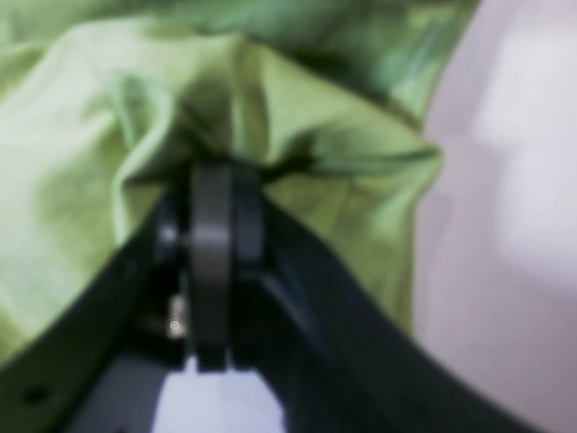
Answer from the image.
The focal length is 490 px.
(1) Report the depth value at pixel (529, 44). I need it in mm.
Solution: approx. 104 millimeters
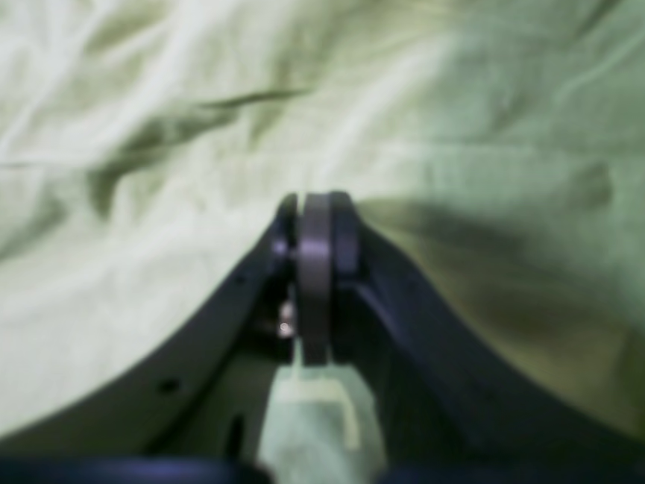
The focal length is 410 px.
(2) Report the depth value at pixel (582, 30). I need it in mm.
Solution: approx. 115 millimeters
